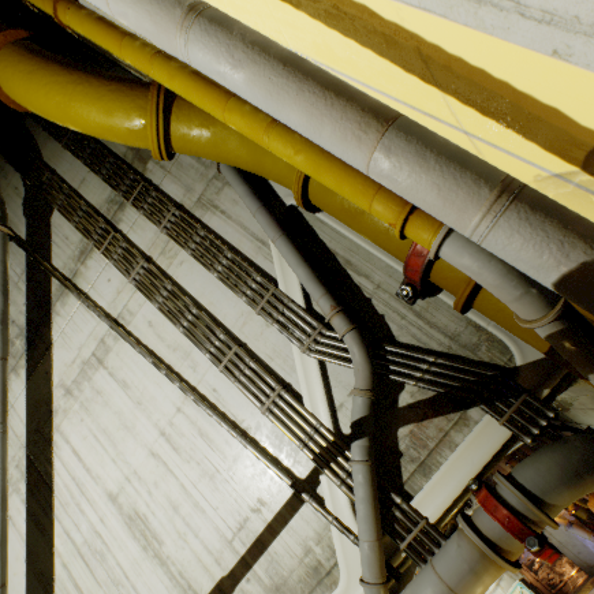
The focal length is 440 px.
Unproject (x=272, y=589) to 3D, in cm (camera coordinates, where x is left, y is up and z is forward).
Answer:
(29, -349, 488)

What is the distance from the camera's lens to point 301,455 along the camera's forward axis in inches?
203

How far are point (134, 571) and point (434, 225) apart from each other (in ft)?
19.6

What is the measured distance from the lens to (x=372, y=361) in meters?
4.78

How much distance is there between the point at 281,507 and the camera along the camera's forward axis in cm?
508

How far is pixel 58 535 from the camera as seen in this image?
6.25 meters

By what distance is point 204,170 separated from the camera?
22.2ft

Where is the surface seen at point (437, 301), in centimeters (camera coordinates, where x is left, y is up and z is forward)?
(-158, -7, 500)

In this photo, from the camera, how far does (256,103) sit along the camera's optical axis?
1.97m

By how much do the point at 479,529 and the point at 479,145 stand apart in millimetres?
3349

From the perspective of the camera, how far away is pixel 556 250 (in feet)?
4.95

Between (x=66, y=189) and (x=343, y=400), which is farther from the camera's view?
(x=66, y=189)

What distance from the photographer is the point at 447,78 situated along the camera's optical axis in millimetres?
1947

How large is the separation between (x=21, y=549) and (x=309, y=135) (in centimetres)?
789

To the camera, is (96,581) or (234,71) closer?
(234,71)

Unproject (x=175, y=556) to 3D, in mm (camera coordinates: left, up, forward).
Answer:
(1616, -3453, 5447)

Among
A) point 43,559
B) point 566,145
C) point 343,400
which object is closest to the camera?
point 566,145

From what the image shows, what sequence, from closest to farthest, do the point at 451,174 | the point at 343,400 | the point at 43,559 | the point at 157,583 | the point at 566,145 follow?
1. the point at 451,174
2. the point at 566,145
3. the point at 343,400
4. the point at 157,583
5. the point at 43,559

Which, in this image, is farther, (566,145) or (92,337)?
(92,337)

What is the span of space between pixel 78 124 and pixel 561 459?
250 inches

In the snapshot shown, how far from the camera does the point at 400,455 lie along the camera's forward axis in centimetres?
473

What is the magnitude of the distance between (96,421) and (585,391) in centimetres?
685

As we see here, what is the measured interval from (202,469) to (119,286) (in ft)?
10.4
